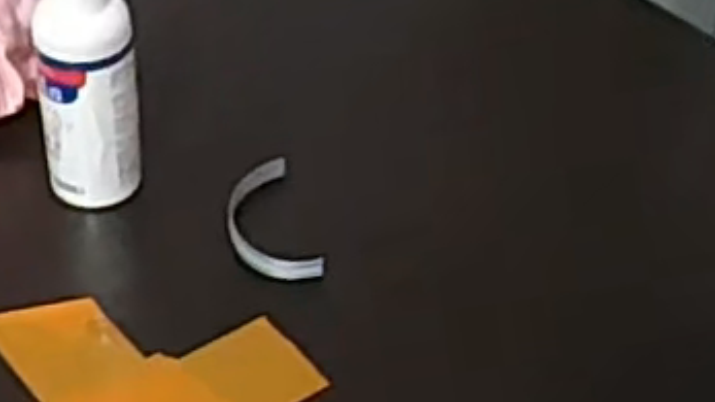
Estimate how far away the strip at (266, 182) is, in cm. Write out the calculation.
Endpoints: (258, 164), (304, 284)
Actual size ≈ 5.4 cm
Apparent size = √((304 − 258)² + (284 − 164)²) = 129 px
Focal length ≈ 1250 px
Distance from the camera = focal length × actual size / apparent size = 1250 × 5.4 / 129 = 52.3 cm
